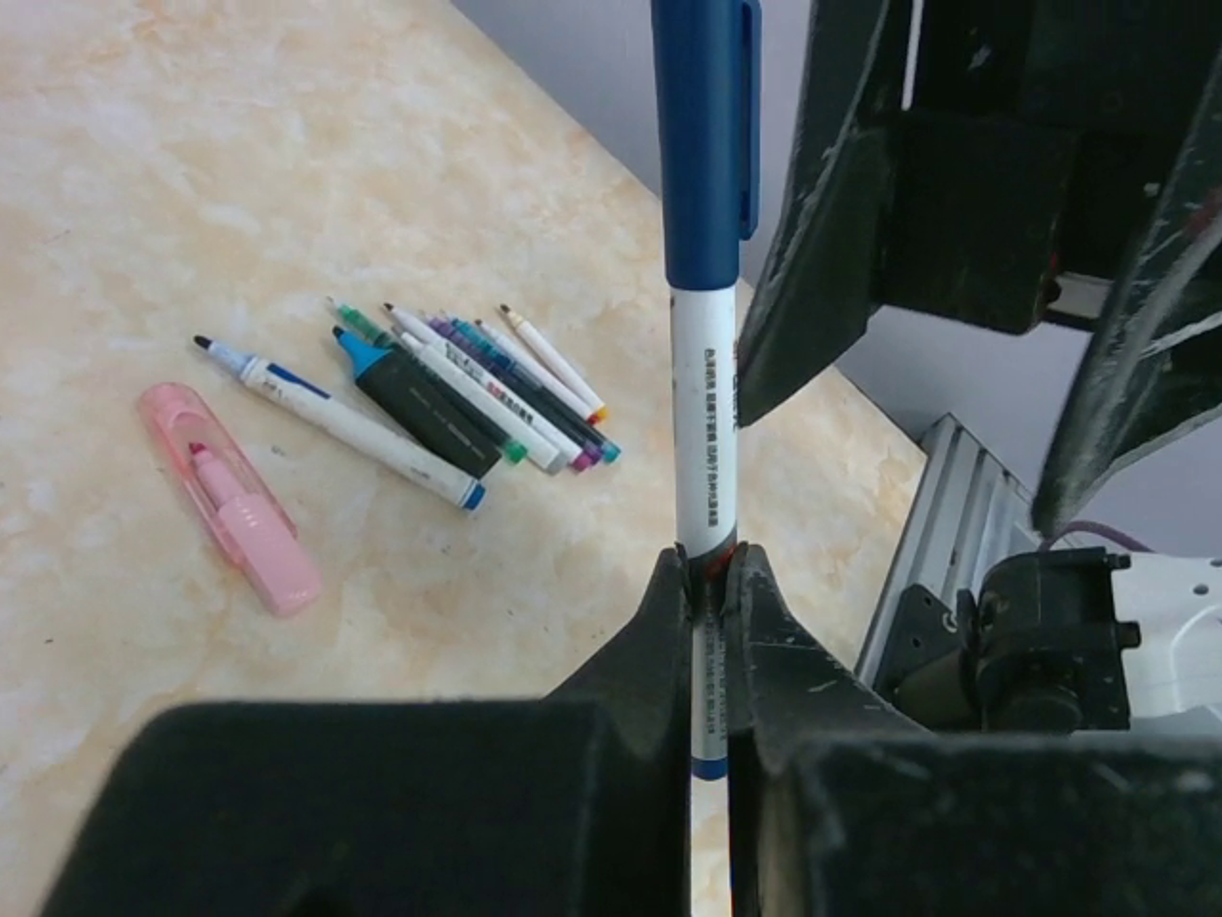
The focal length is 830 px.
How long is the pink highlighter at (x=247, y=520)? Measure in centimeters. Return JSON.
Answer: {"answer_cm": 10.8}
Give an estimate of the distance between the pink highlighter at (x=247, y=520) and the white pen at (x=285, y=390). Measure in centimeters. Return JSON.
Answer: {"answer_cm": 6.6}
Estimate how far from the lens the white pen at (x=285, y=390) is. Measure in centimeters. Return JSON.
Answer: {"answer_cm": 36.0}
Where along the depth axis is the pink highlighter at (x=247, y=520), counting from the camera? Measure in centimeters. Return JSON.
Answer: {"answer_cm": 32.2}
